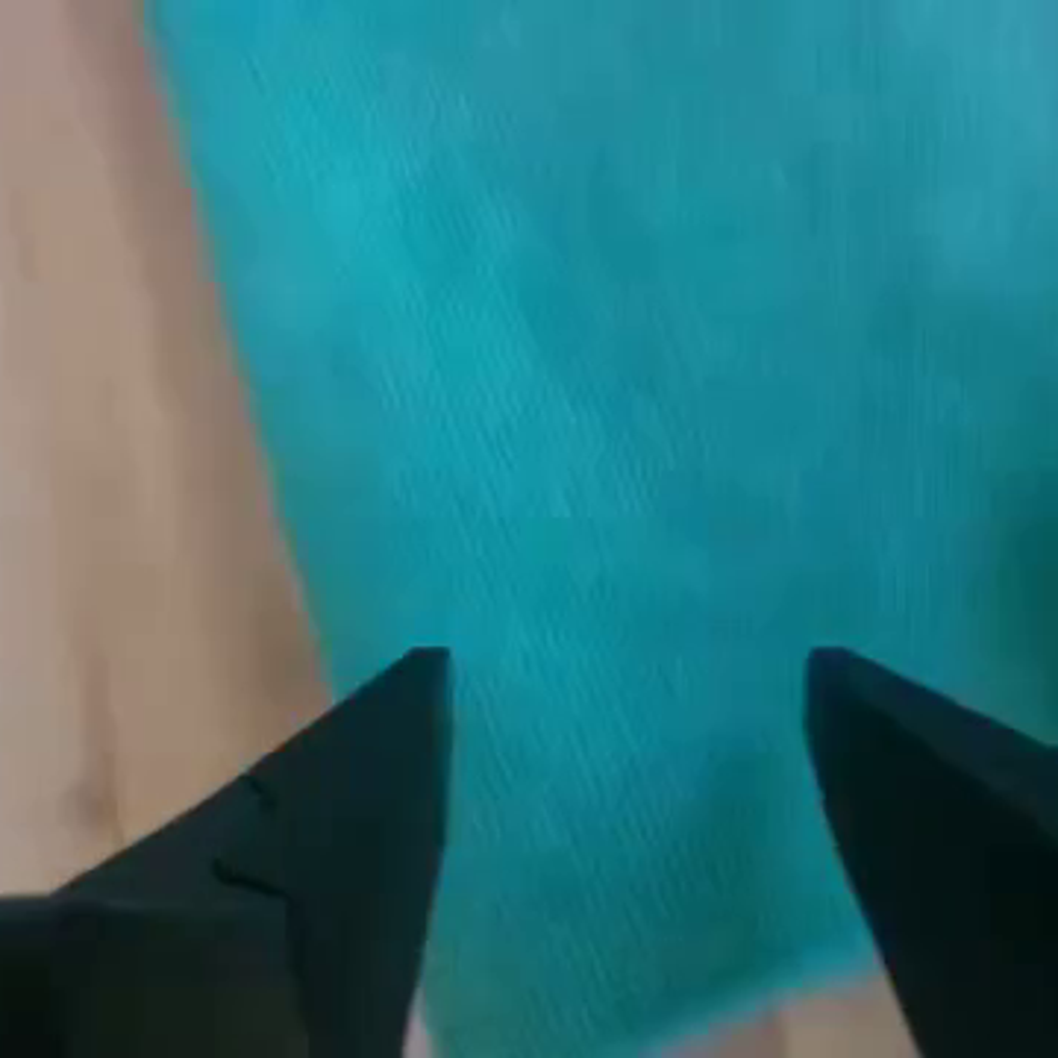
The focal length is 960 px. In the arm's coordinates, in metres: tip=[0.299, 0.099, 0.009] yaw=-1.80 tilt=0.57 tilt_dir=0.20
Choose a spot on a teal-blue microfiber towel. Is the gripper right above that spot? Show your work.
Teal-blue microfiber towel: pixel (903, 327)
Going straight down, the gripper lands at: (678, 681)
Offset right in the image ≈ 0.031 m
Offset up in the image ≈ 0.047 m
Image right, in the arm's axes = (cos(yaw), sin(yaw)) = (cos(-1.80), sin(-1.80)) = (-0.227, -0.974)
Image up, in the arm's axes = (-sin(yaw), cos(yaw)) = (0.974, -0.227)
Move = offset right · image right + offset up · image up = 0.031 · (-0.227, -0.974) + 0.047 · (0.974, -0.227) = (0.039, -0.041) m
Goal = tip + move = (0.299, 0.099) + (0.039, -0.041) = (0.338, 0.058) m
Distance to move = √(0.039² + (-0.041)²) = 0.057 m
Lined up (within 0.02 m)? 0.057 ≥ 0.02, so no
